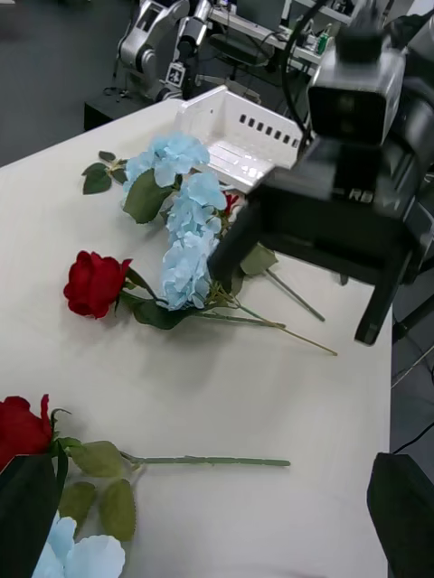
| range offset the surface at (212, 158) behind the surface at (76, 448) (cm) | 54 |
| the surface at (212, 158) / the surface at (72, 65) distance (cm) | 305 |
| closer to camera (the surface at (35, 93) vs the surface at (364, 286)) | surface at (364, 286) |
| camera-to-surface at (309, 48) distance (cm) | 250 |
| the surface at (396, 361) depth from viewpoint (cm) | 167 |
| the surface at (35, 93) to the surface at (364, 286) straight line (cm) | 283 |
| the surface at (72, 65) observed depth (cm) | 308 |
